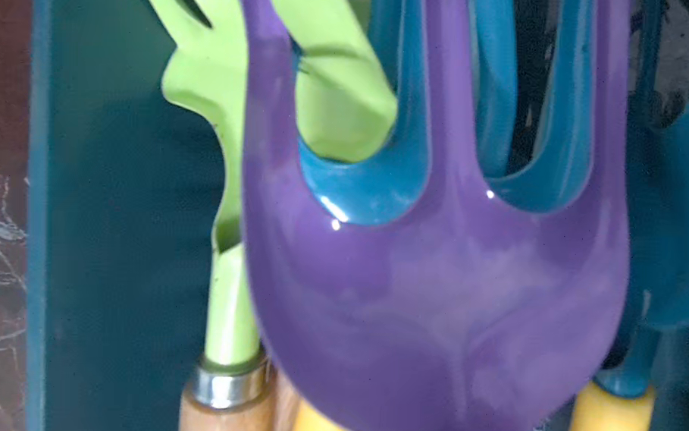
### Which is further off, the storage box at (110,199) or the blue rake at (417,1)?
the storage box

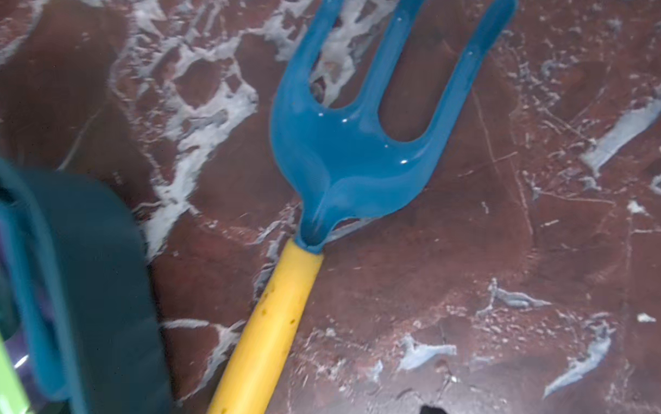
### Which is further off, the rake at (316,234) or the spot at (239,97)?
the spot at (239,97)

